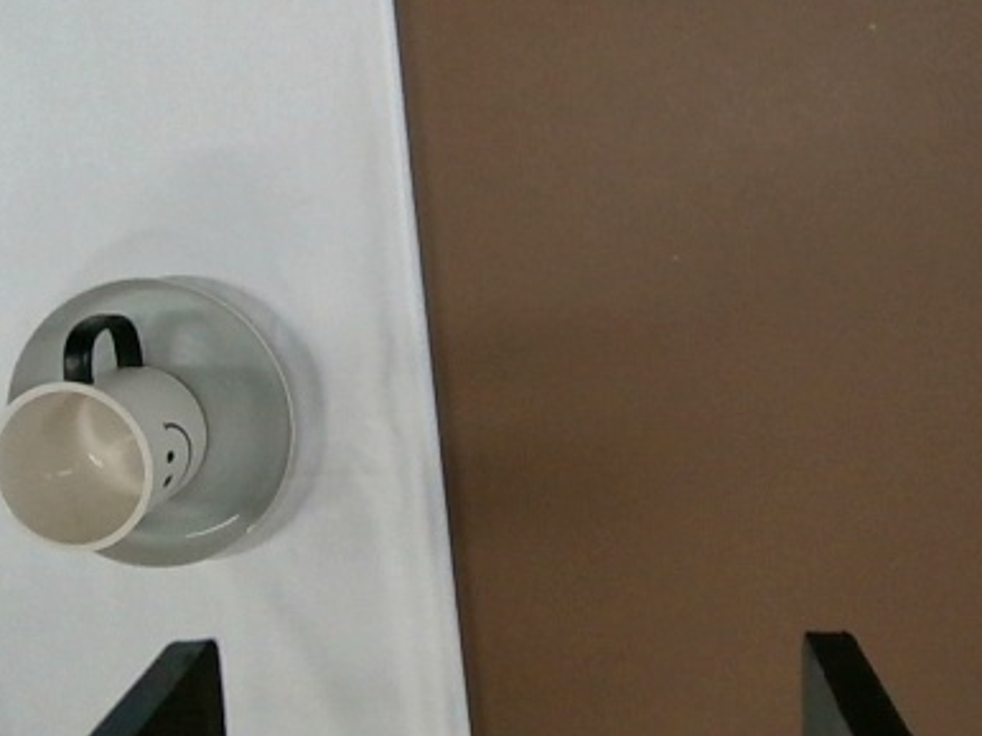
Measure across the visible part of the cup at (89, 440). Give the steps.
True size: about 11.3 cm
Edges: (9, 510), (167, 375)
Size in pixels = sqrt((167 - 9)^2 + (510 - 375)^2) = 208 px
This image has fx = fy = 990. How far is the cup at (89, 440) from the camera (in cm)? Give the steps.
Depth = focal length * true size / size in pixels = 990 * 11.3 / 208 = 53.8 cm
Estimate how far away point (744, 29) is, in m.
0.576
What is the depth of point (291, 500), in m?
0.622
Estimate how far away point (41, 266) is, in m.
0.618
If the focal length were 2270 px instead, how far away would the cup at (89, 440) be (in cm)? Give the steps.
Depth = focal length * true size / size in pixels = 2270 * 11.3 / 208 = 123.3 cm
